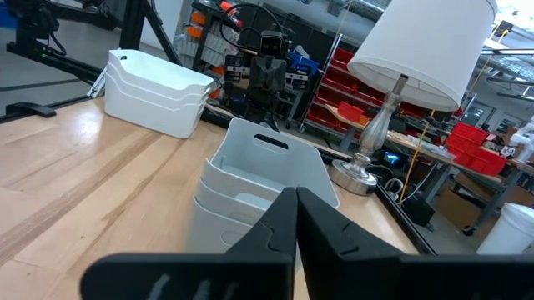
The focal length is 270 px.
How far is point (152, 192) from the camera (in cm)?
36.8
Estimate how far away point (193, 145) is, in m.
0.556
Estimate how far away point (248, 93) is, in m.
0.700
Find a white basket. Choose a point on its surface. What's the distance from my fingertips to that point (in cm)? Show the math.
Where the fingertips would meet: at (294, 198), depth ≈ 10.9 cm
White basket: at (175, 122), depth ≈ 54.1 cm
Forward = object depth - fingertip depth = 54.1 - 10.9 = 43.2 cm
Right of the fingertips ≈ -19.7 cm
Down from the fingertips ≈ -8.0 cm
Total distance = √(forward² + right² + down²) = √(43.2² + (-19.7)² + (-8.0)²) = 48.1 cm
